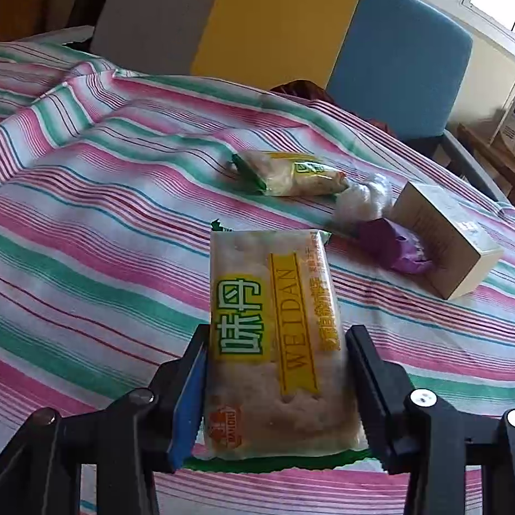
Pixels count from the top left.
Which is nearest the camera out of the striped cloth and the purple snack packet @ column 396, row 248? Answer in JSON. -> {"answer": "striped cloth"}
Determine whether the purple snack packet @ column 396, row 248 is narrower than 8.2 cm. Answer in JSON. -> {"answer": true}
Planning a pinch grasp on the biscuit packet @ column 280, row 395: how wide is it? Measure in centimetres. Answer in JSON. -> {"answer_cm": 4.4}
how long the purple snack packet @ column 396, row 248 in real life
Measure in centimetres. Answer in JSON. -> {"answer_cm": 5.7}
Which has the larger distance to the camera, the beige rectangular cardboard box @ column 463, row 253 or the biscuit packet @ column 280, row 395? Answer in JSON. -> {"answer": "beige rectangular cardboard box"}
